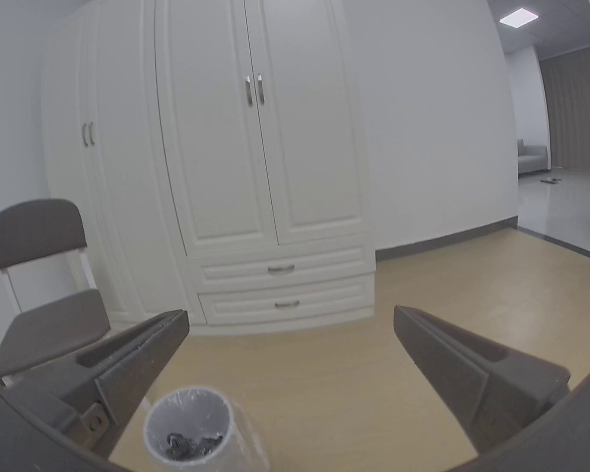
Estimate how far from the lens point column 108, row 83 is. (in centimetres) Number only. 63.8
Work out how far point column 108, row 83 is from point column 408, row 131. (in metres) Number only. 1.700
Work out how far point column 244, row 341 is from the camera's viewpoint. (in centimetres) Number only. 101.9
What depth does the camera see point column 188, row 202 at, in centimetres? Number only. 83.5
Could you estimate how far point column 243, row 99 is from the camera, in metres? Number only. 0.714
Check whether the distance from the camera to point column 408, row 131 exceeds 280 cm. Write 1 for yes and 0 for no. 0
